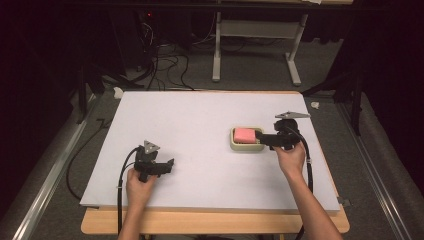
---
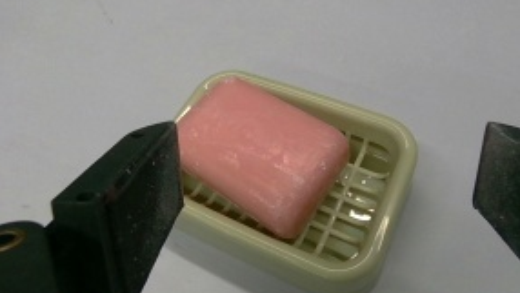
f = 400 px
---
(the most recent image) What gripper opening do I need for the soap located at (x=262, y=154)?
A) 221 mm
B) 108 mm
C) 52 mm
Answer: C
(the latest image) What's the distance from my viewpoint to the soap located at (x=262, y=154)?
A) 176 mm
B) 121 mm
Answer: A
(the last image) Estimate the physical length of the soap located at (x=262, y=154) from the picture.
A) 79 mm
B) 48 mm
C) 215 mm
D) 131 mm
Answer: A
